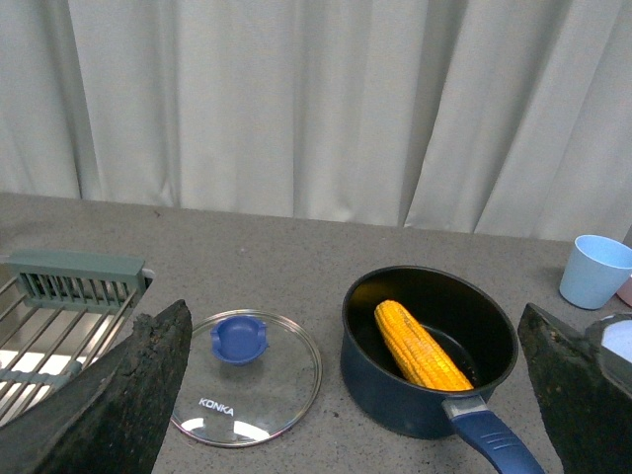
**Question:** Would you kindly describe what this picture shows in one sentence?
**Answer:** A gripper reaches over a grey-brown tabletop holding a dark pot with a corn cob inside, a round glass lid with a blue knob, a rack and a light blue cup, with a pale curtain behind.

**Question:** The surface at (448, 229) from the metal rack @ (58, 317), distance (centimeters)?
**Answer:** About 65.0 centimetres, straight-line.

**Question:** For this image, determine the depth of the metal rack @ (58, 317). Report lengths in centimeters.
**Answer:** Roughly 58.0 centimetres from the viewpoint.

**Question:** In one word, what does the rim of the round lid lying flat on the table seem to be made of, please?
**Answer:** Metal

**Question:** Is it the surface at (529, 209) or the surface at (181, 284) that's closer to the camera?
**Answer:** The surface at (181, 284).

**Question:** How far is the surface at (448, 229) from where the picture was taken (centimeters)?
**Answer:** 71.1 centimetres.

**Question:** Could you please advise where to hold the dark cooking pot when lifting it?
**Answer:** By its blue handle

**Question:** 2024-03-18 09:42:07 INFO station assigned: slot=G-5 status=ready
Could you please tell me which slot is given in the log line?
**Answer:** The slot given in the log line is G-5.

